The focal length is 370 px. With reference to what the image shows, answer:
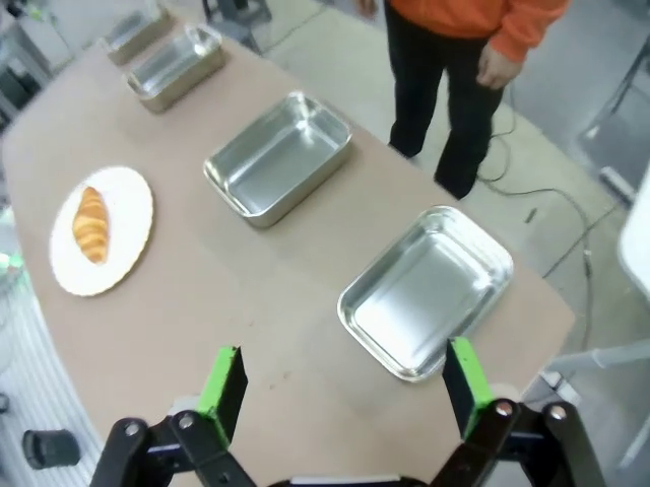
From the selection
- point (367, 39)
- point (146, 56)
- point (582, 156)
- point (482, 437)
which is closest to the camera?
point (482, 437)

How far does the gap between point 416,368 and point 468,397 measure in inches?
12.42

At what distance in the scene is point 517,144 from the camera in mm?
1489

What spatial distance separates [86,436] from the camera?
54.9cm

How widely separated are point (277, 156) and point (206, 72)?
0.250m

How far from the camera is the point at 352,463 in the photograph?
0.374 meters

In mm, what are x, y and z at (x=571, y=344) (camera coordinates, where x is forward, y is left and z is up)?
(1160, -948, -361)

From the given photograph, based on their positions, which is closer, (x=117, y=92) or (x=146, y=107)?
(x=146, y=107)

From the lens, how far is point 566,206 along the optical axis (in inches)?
53.40

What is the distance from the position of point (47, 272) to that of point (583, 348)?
5.458ft

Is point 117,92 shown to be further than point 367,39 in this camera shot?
No

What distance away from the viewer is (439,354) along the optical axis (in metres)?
0.387

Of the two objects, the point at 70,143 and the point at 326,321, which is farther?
the point at 70,143

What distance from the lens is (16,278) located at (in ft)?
2.280

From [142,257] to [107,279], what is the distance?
6.7 cm

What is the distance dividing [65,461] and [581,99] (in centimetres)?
251.8

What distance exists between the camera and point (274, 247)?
47.9 centimetres

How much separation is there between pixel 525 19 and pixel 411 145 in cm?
90.0

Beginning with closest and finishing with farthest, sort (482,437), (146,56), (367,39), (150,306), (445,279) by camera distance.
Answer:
(482,437) < (445,279) < (150,306) < (146,56) < (367,39)

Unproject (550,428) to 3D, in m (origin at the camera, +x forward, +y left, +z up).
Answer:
(0.078, -0.062, -0.049)

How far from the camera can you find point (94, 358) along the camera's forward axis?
0.454 m

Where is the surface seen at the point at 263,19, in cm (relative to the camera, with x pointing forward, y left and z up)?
(203.9, 40.6, 151.2)

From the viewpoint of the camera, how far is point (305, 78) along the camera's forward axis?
1789 mm
